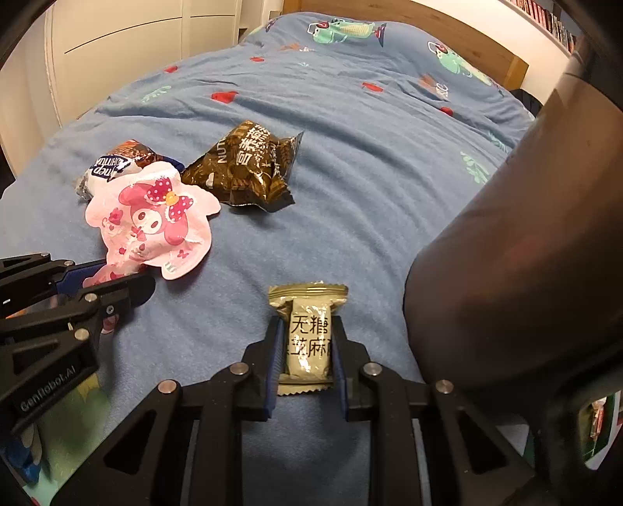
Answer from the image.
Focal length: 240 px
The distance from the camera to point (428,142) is 25 cm.
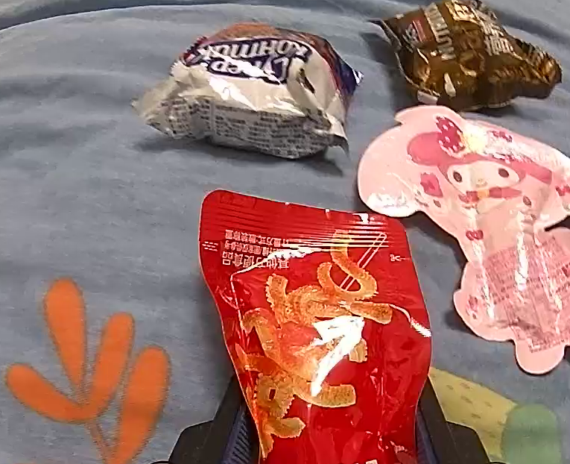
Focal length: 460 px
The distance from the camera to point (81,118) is 20 cm.
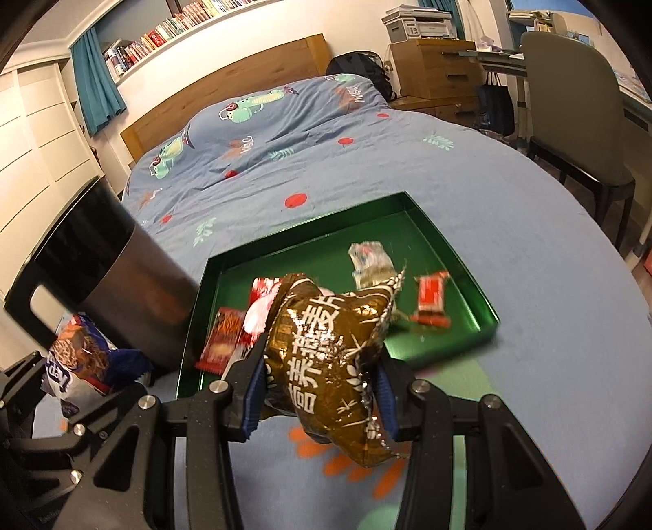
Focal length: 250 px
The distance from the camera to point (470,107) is 116 cm.
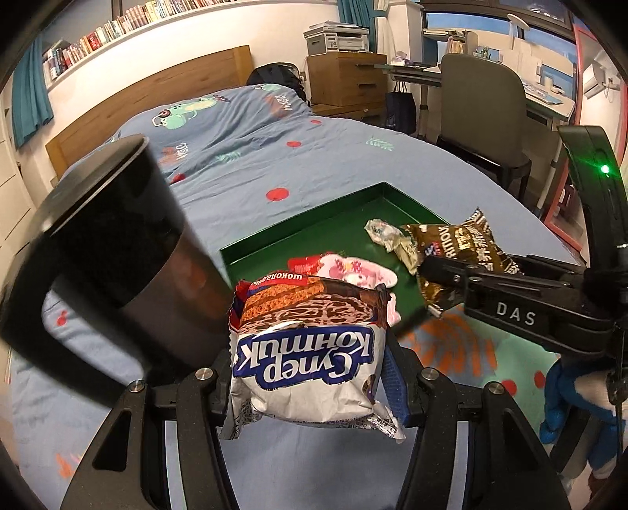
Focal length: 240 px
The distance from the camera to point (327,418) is 7 cm.
